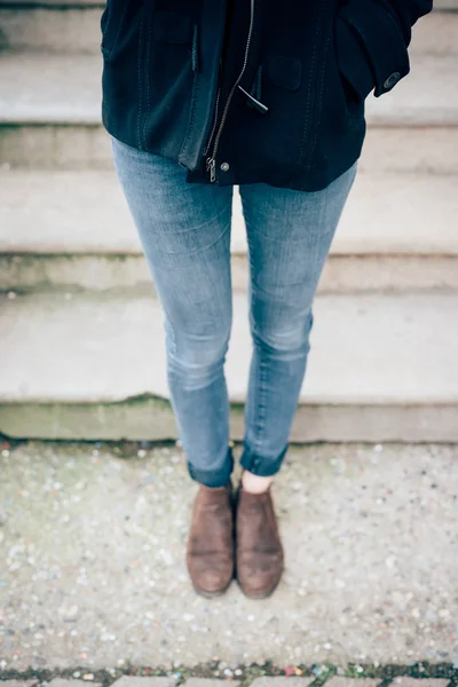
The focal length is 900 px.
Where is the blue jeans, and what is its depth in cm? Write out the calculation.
Position in the image: (208, 300)
Edge pixels: (219, 187), (253, 472)
Span in pixels = √((253 - 219)² + (472 - 187)²) = 287 px
Physical span ≈ 49.0 cm
Depth = focal length · physical span / span in pixels = 900 · 49.0 / 287 = 153.7 cm
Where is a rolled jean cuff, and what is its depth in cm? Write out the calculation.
Position in the image: (214, 473)
Edge pixels: (191, 478), (233, 467)
Span in pixels = √((233 - 191)² + (478 - 467)²) = 43 px
Physical span ≈ 8.8 cm
Depth = focal length · physical span / span in pixels = 900 · 8.8 / 43 = 184.2 cm
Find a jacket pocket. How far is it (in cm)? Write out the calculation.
Position in the image: (352, 62)
Edge pixels: (339, 16), (362, 100)
Span in pixels = √((362 - 339)² + (100 - 16)²) = 87 px
Physical span ≈ 12.5 cm
Depth = focal length · physical span / span in pixels = 900 · 12.5 / 87 = 129.3 cm
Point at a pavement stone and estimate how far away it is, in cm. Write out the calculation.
Position in the image: (418, 682)
Edge pixels: (392, 682), (448, 682)
Span in pixels = 448 - 392 = 56 px
Physical span ≈ 11.1 cm
Depth = focal length · physical span / span in pixels = 900 · 11.1 / 56 = 178.4 cm
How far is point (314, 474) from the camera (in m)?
2.119
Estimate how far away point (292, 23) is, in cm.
126.2
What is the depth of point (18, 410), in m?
2.136
